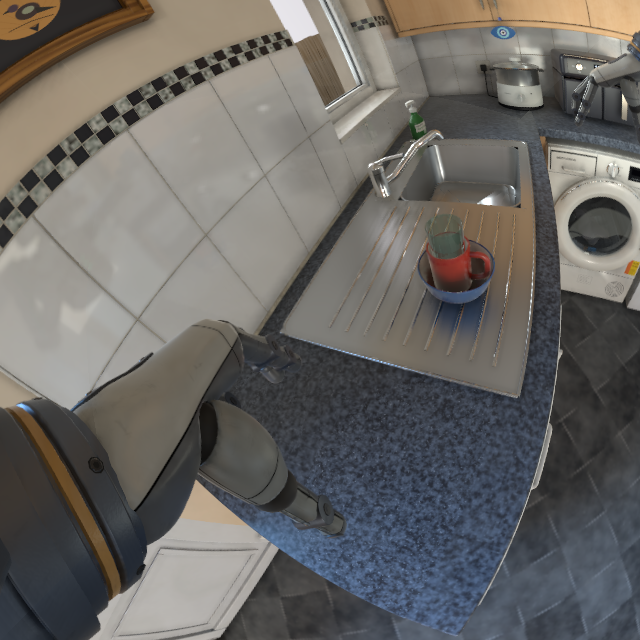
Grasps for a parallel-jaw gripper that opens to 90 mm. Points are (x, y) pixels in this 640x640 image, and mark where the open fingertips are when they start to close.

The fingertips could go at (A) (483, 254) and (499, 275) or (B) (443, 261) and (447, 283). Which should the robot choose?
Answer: B

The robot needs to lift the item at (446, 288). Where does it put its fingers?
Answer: [[461, 244], [474, 270]]

